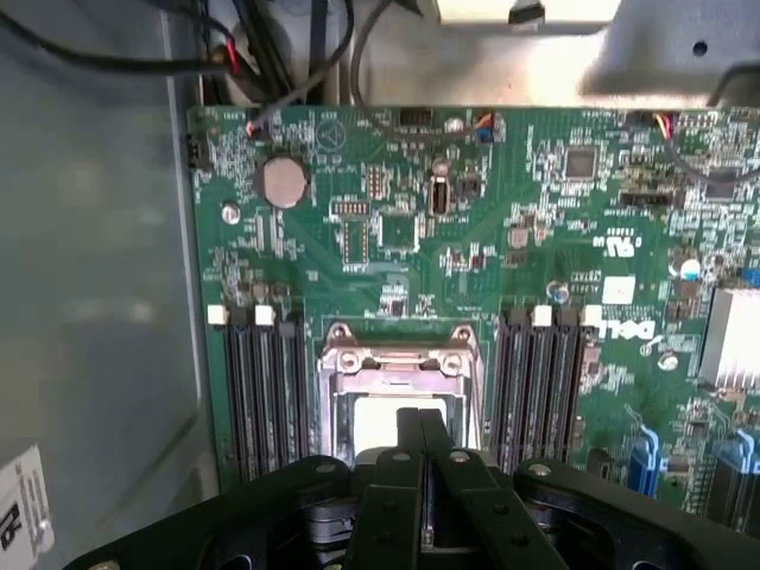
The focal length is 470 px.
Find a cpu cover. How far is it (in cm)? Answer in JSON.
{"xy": [397, 355], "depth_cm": 20.7}
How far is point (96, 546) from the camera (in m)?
0.145
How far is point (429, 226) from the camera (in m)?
0.198
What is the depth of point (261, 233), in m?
0.203
